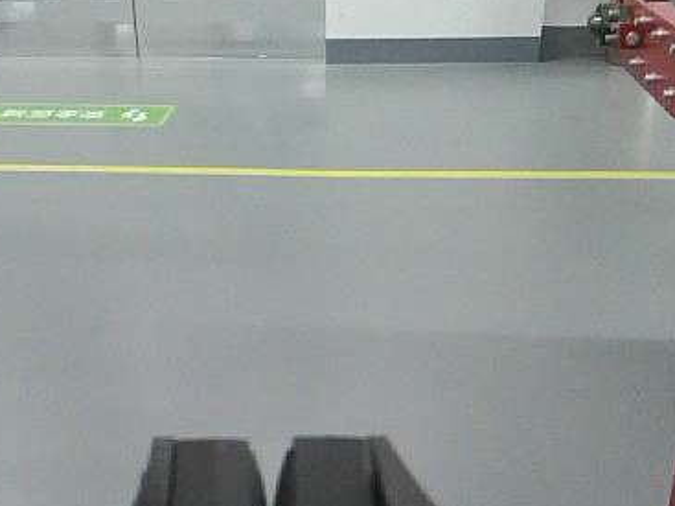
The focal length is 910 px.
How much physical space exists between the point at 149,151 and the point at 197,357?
52.13 inches

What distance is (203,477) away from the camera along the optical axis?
117 mm

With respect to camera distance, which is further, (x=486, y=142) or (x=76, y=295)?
(x=486, y=142)

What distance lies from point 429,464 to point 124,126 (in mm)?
2117

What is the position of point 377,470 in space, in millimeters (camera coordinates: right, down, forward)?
(5, 29, 123)

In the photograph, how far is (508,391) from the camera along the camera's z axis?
175.3 centimetres

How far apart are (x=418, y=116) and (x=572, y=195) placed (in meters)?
0.852

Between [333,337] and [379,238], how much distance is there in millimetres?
518

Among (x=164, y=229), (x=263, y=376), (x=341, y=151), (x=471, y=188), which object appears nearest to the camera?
(x=263, y=376)

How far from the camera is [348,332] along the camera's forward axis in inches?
76.70

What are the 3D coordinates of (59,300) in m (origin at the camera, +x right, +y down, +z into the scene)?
(-0.643, 0.111, 2.067)

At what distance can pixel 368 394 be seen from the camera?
5.712 feet

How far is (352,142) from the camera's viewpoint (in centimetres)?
308.1

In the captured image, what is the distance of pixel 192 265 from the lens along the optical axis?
223.4 cm

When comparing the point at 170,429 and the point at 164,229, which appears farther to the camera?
the point at 164,229

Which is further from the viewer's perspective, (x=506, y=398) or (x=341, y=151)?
(x=341, y=151)

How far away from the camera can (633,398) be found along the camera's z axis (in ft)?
5.711

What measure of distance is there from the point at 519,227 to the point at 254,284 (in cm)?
74.8

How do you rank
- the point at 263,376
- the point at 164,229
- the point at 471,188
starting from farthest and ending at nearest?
the point at 471,188, the point at 164,229, the point at 263,376

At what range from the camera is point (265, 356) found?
185.6cm

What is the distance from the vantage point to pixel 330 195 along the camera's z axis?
264.2 centimetres

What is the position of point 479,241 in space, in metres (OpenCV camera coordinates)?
(0.360, -0.029, 2.357)

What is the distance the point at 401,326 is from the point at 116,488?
73.3cm
